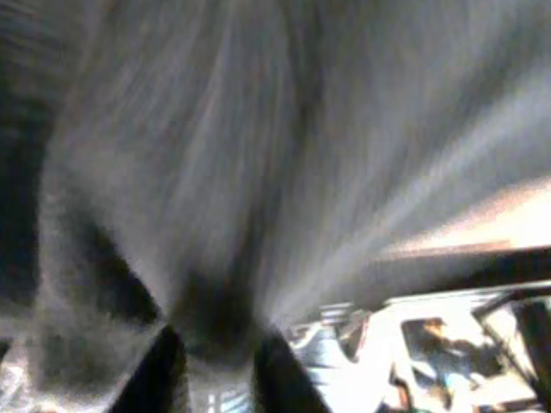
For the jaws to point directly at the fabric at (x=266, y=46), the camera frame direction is up.
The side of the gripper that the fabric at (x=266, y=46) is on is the right.
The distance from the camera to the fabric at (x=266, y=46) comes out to 145 millimetres.
